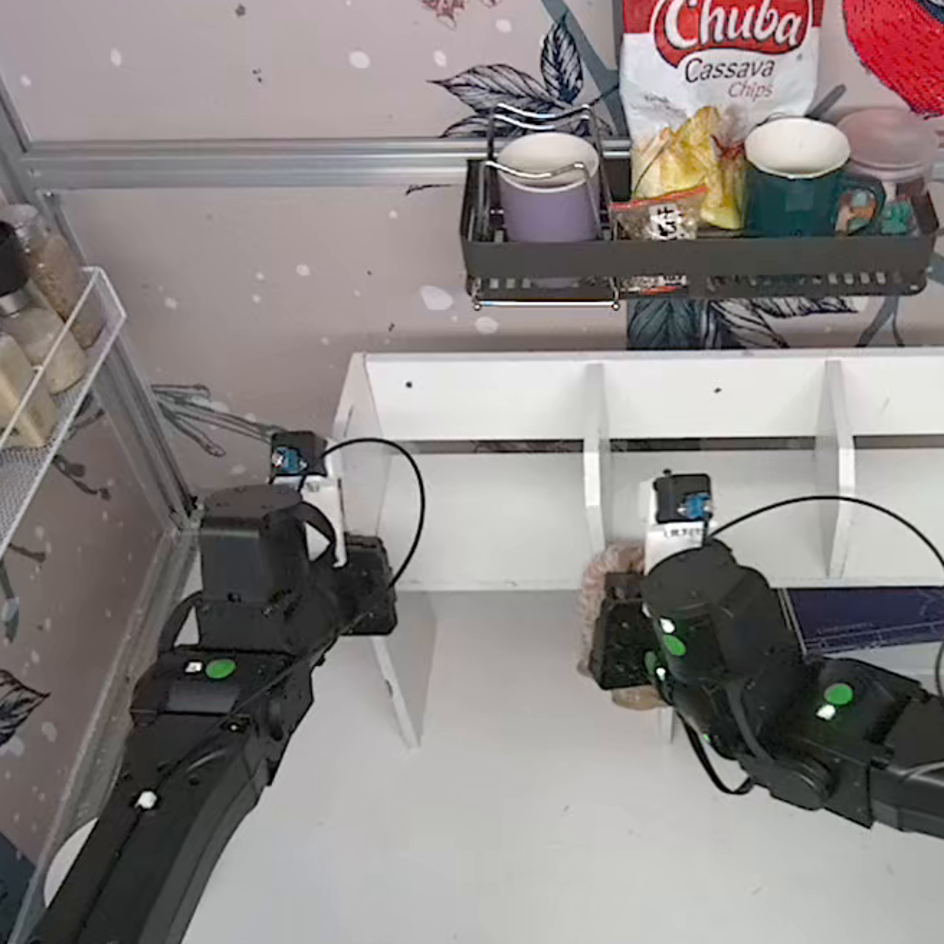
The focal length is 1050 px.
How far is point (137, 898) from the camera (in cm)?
47.1
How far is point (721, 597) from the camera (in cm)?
56.3
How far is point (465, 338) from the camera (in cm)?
114.1
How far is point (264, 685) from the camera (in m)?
0.57
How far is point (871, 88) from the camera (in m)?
0.94
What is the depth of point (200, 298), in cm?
109.0
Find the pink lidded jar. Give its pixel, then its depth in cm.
(894, 146), 86.0 cm
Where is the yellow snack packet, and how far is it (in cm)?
(690, 173), 86.2 cm
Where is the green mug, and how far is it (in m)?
(796, 177), 0.811 m
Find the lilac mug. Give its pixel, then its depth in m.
(550, 179), 0.808 m
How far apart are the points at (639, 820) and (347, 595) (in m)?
0.39
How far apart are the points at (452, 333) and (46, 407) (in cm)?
42.6
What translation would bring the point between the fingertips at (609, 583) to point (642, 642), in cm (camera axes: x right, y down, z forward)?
2.3, 3.8, -10.3
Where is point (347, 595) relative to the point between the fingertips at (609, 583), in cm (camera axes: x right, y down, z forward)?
-17.9, 0.7, -6.8
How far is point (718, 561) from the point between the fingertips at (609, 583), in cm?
20.8
